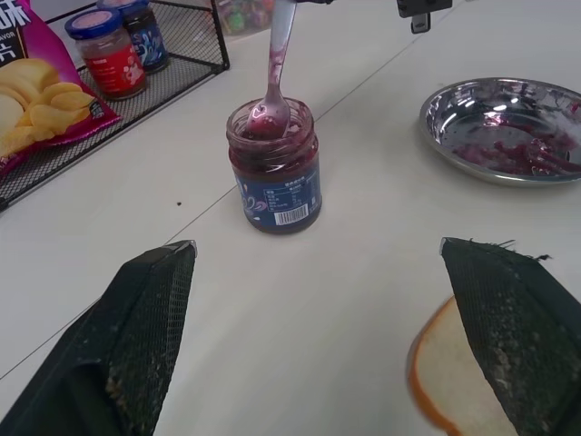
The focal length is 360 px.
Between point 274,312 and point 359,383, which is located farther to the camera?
point 274,312

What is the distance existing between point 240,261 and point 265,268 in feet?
0.064

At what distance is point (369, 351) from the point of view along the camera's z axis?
0.637ft

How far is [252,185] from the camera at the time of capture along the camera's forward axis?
223 millimetres

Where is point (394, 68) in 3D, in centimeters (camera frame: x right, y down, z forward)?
(11.8, -17.3, 40.9)

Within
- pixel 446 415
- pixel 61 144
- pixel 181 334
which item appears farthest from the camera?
pixel 61 144

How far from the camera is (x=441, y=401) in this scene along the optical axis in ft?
0.545

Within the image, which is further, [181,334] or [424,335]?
[424,335]

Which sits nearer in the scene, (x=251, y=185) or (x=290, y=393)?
(x=290, y=393)

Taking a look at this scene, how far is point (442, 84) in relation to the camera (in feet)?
1.231

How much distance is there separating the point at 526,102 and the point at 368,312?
243 millimetres

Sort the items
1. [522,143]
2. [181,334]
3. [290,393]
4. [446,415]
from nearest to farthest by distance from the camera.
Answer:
[181,334] → [446,415] → [290,393] → [522,143]

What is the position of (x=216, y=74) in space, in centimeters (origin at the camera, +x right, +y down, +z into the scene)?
(-9.2, -18.0, 44.4)

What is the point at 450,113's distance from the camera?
1.033ft

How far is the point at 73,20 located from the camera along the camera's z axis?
381 millimetres

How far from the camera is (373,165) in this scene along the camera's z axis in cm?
29.9

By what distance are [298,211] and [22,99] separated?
258mm

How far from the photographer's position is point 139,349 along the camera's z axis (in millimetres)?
65

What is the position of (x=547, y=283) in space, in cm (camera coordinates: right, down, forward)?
(4.8, 1.2, 6.6)

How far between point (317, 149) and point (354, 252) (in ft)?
0.237

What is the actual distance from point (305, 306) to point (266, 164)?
0.088 meters

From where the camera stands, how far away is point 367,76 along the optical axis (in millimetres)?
403

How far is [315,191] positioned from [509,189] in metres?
0.147
